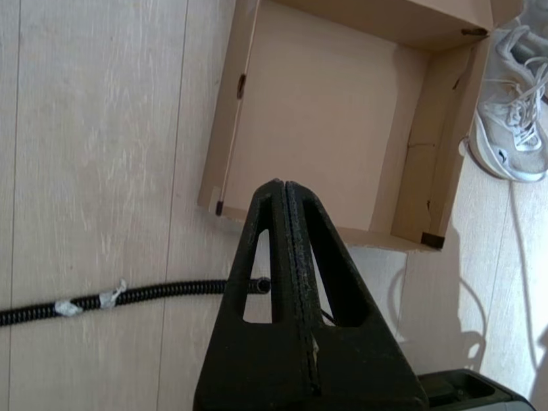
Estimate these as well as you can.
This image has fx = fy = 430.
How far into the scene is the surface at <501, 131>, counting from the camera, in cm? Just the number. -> 71.9
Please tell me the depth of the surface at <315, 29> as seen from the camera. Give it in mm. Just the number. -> 636
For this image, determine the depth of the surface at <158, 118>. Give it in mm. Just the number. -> 585
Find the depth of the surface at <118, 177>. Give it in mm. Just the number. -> 576
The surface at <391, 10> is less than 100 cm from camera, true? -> Yes
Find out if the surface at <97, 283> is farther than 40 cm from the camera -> Yes
